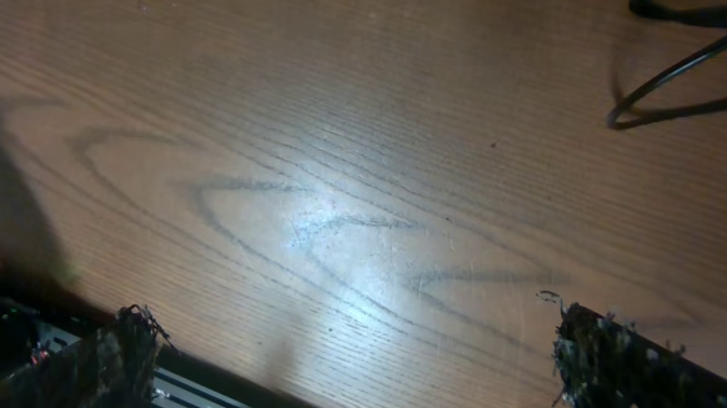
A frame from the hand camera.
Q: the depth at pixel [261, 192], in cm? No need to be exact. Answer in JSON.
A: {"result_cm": 31}
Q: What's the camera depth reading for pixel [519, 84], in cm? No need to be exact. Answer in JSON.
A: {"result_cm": 26}
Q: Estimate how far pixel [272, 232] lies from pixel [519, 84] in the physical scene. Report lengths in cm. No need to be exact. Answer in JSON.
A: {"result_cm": 21}
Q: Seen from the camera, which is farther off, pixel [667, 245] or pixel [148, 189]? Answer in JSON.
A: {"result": "pixel [148, 189]"}
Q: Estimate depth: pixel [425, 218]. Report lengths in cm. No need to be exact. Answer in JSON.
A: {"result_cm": 30}
